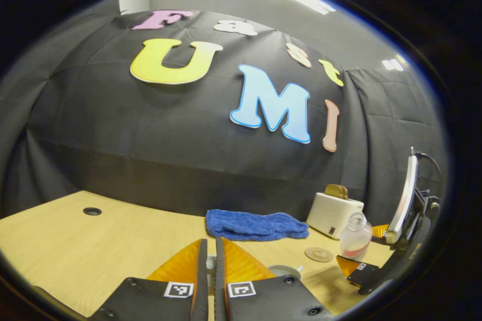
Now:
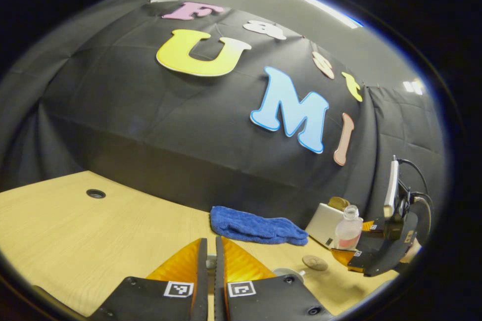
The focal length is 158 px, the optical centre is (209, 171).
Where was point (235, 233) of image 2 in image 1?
[231, 234]
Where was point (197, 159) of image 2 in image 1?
[184, 166]
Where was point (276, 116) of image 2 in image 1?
[256, 113]
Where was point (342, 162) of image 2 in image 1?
[333, 149]
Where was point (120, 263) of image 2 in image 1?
[121, 270]
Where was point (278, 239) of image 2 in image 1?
[277, 234]
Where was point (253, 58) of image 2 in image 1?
[226, 58]
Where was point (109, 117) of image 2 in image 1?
[94, 136]
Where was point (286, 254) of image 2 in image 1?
[286, 249]
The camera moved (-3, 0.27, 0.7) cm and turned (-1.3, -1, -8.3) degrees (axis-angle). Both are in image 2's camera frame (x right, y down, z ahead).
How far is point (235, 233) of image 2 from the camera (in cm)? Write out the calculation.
Match in image 1: (231, 234)
Lens distortion: too large to triangulate
Depth by eye ≈ 39.1 cm
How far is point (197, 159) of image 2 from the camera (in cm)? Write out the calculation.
Match in image 1: (184, 166)
Lens distortion: small
Without the rotation = (184, 166) rotated by (1.3, 1, 8.3) degrees = (188, 159)
Shift in x = 188 − 197 = -9 px, too small to triangulate
Depth by eye ≈ 51.2 cm
